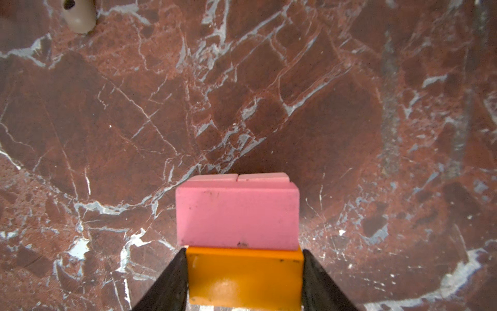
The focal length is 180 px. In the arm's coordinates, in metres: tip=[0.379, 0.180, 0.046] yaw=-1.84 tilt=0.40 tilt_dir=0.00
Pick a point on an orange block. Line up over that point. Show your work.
Orange block: pixel (245, 277)
Where the gripper would land: (240, 256)
Gap right in the picture ≈ 0.003 m
Gap up in the picture ≈ -0.003 m
Picture right, in the arm's axes = (cos(yaw), sin(yaw)) = (cos(-1.84), sin(-1.84)) = (-0.266, -0.964)
Picture up, in the arm's axes = (-sin(yaw), cos(yaw)) = (0.964, -0.266)
Move = gap right × picture right + gap up × picture up = 0.003 × (-0.266, -0.964) + (-0.003) × (0.964, -0.266) = (-0.004, -0.002) m
New position = tip + move = (0.379, 0.180) + (-0.004, -0.002) = (0.375, 0.178) m
Length of the move = √((-0.004)² + (-0.002)²) = 0.004 m
Lined up to begin with (within 0.02 m)? 0.004 < 0.02, so yes
